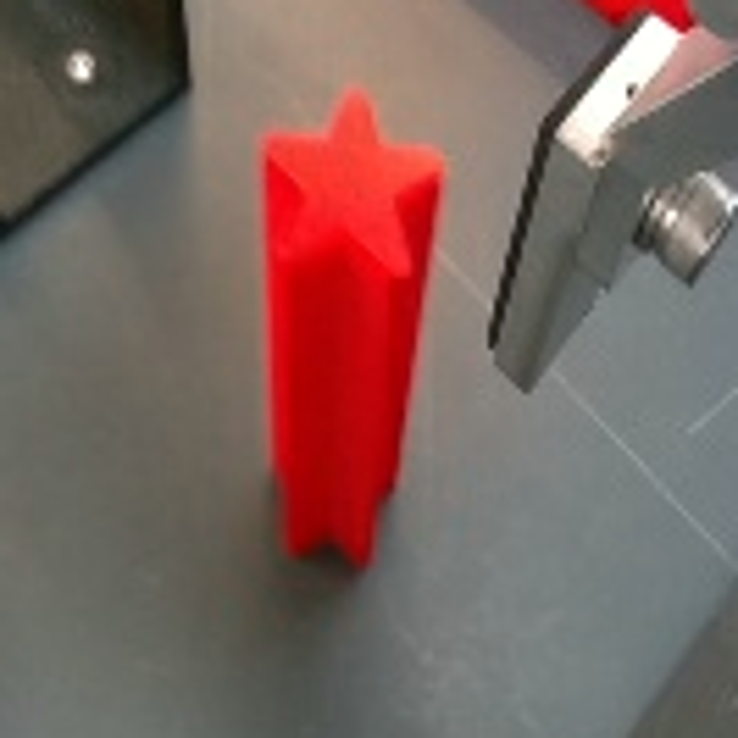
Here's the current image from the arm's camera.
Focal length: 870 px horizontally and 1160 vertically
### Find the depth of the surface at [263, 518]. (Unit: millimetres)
about 241 millimetres

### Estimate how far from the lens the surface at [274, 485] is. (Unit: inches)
about 9.7 inches

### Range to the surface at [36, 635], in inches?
about 8.8 inches

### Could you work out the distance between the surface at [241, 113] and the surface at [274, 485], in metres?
about 0.109 metres

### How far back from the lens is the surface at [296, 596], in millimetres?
about 233 millimetres

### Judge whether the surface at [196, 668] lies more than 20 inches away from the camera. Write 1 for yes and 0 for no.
0

